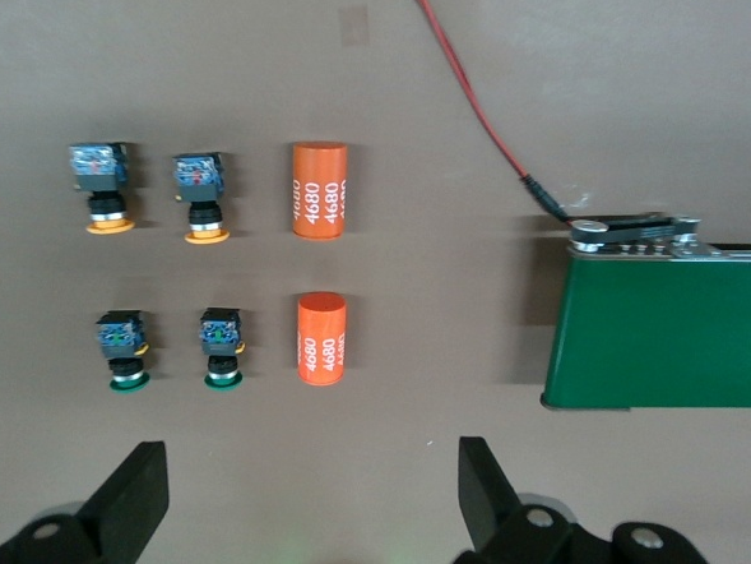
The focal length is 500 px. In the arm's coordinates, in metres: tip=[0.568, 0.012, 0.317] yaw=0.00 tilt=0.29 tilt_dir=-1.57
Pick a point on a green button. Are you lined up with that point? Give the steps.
Green button: at (126, 350)
Spot straight below the gripper: (333, 217)
Gap right in the image ≈ -0.207 m
Gap up in the image ≈ -0.133 m
Image right, in the arm's axes = (cos(yaw), sin(yaw)) = (cos(0.00), sin(0.00)) = (1.000, 0.000)
Image up, in the arm's axes = (-sin(yaw), cos(yaw)) = (0.000, 1.000)
Move = gap right × image right + gap up × image up = -0.207 × (1.000, 0.000) + (-0.133) × (0.000, 1.000) = (-0.207, -0.133) m
Goal = tip + move = (0.568, 0.012) + (-0.207, -0.133) = (0.361, -0.121) m
Length of the move = √((-0.207)² + (-0.133)²) = 0.246 m
Lined up (within 0.02 m)? 0.246 ≥ 0.02, so no
